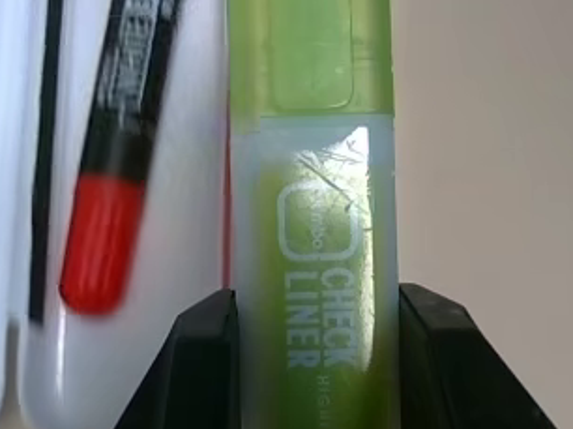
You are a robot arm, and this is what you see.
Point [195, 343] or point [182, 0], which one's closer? point [195, 343]
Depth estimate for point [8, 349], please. approximately 7 inches
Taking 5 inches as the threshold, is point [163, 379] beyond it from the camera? nope
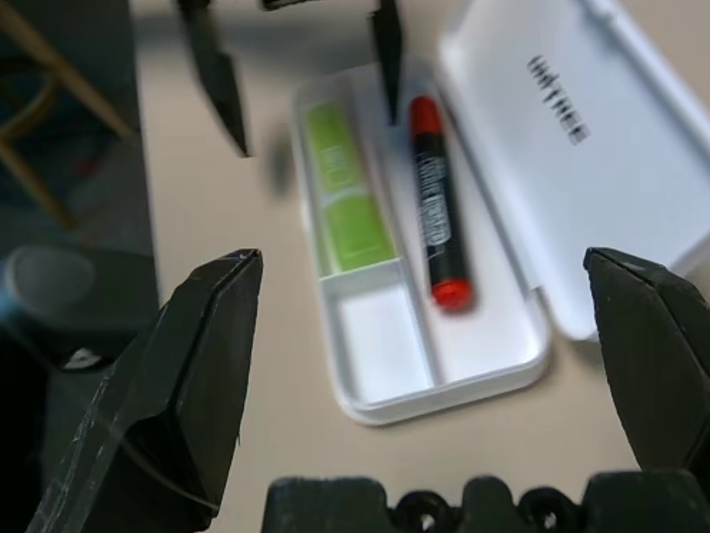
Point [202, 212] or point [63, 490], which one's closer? point [63, 490]
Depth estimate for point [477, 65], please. approximately 11 inches
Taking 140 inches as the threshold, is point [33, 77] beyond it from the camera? nope
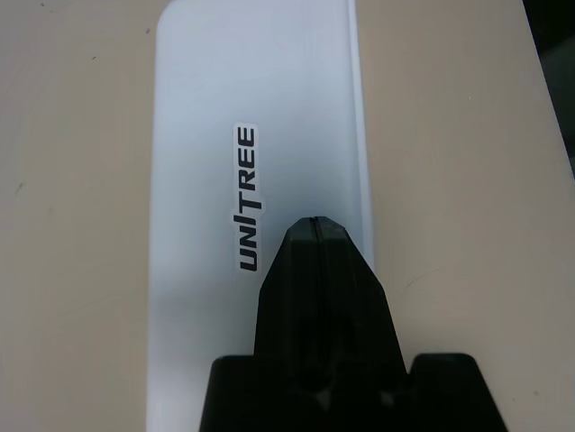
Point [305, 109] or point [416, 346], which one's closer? point [416, 346]
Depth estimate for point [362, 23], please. approximately 6 inches
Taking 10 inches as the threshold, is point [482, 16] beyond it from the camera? nope
